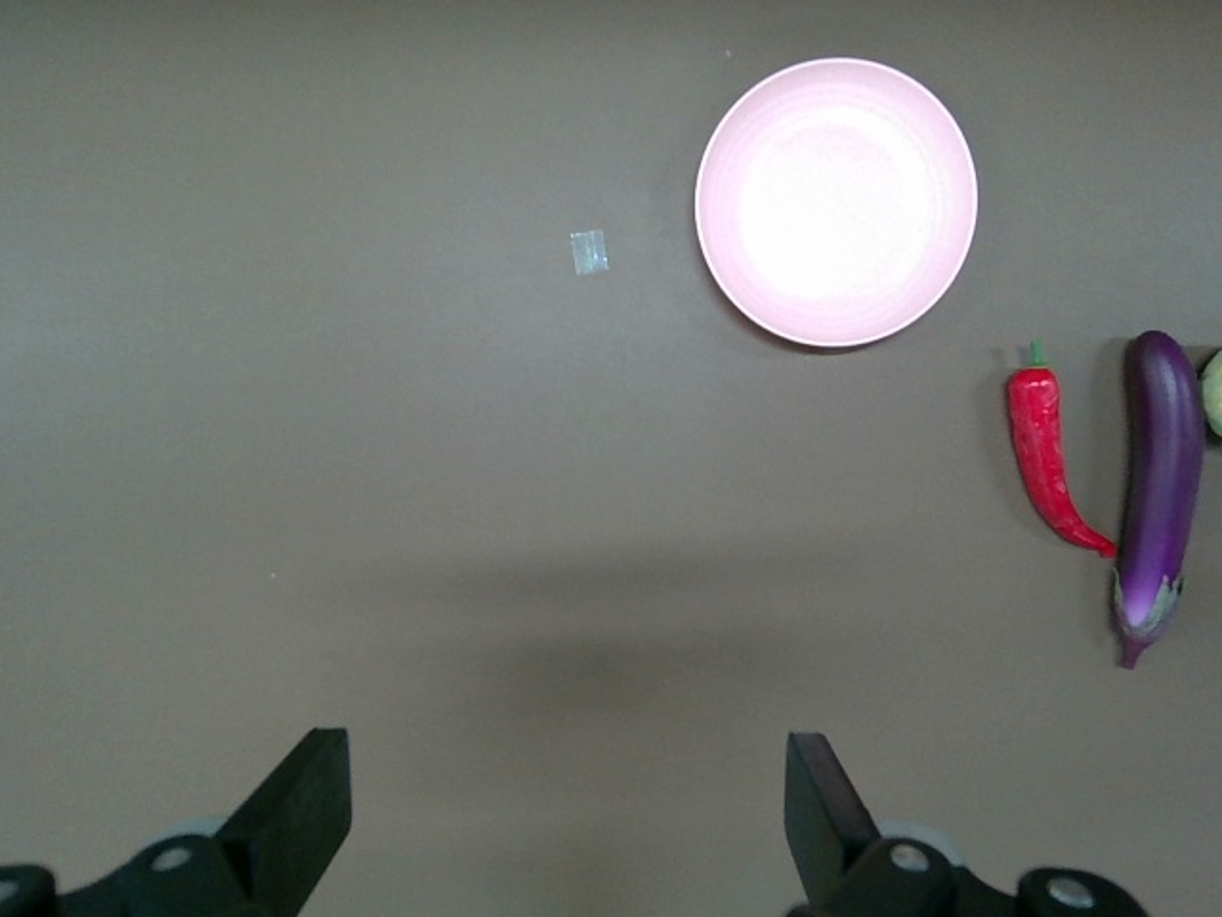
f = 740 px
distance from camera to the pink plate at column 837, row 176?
About 0.530 metres.

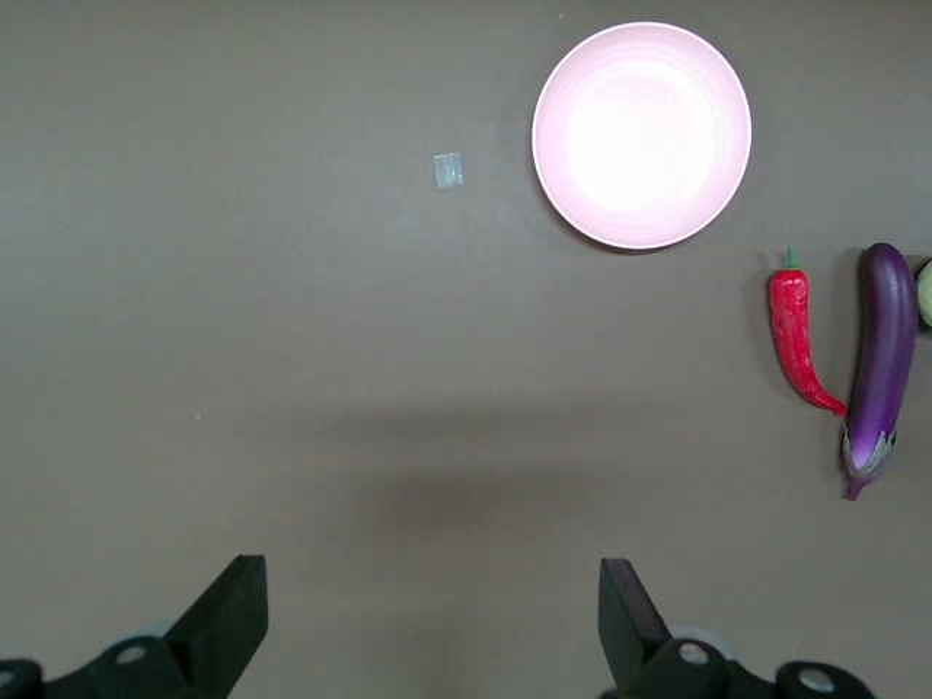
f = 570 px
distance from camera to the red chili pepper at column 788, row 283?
About 0.514 metres.

